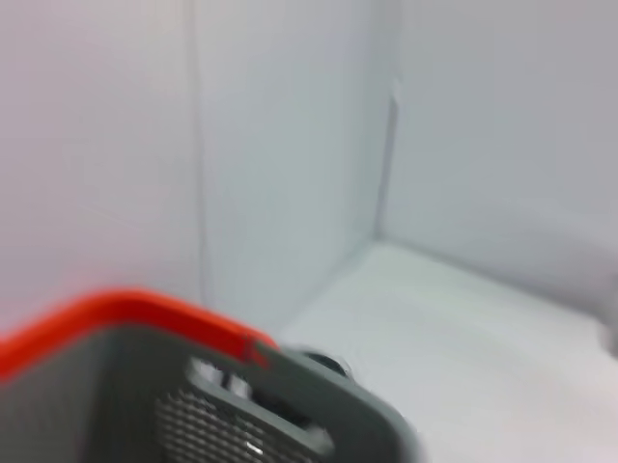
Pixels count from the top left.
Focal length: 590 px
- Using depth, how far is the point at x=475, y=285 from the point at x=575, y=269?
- 12.7 cm
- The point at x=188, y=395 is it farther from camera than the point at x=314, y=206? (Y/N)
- N
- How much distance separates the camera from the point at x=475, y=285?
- 81.5 cm
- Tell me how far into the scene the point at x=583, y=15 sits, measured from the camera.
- 64.4 cm
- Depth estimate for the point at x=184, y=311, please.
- 41.1 cm
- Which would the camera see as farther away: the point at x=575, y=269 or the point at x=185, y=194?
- the point at x=575, y=269
